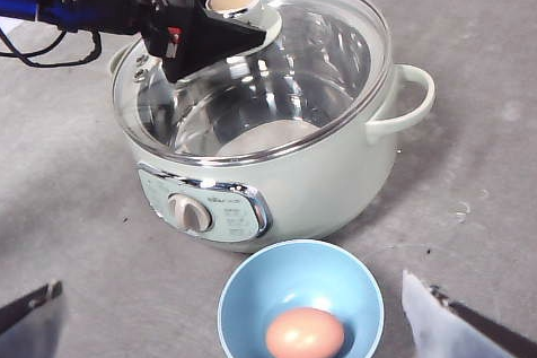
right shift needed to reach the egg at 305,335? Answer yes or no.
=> yes
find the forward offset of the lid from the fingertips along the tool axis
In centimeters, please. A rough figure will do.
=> around 42cm
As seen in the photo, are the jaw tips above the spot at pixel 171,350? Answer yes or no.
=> yes
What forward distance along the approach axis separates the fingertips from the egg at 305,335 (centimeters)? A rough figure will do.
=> around 20cm
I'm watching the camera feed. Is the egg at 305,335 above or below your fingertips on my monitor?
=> below
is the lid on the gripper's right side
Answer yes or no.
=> yes
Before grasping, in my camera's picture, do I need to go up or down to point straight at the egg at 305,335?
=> down
